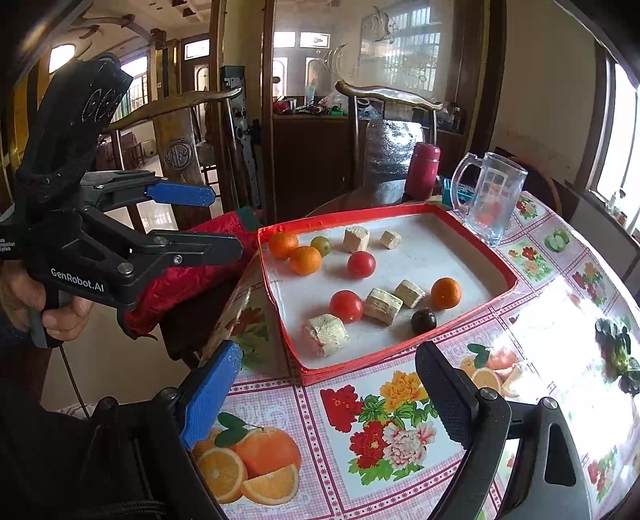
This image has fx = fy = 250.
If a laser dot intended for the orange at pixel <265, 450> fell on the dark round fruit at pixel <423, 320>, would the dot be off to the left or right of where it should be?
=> right
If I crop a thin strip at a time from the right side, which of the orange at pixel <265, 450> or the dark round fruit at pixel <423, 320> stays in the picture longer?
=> the orange
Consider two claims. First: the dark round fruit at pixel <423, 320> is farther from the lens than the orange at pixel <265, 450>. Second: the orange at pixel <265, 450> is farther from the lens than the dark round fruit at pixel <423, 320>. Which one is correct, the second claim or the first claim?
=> the first claim
